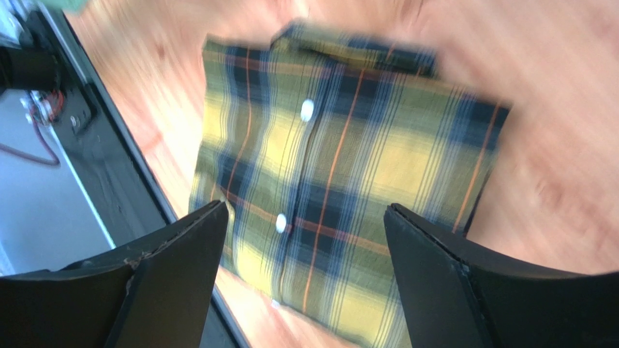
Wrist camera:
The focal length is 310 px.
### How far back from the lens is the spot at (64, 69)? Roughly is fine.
45 cm.

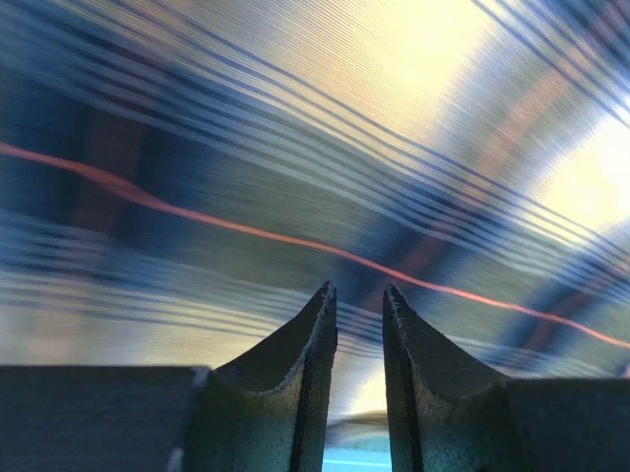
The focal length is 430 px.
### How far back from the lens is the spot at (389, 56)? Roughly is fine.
12 cm.

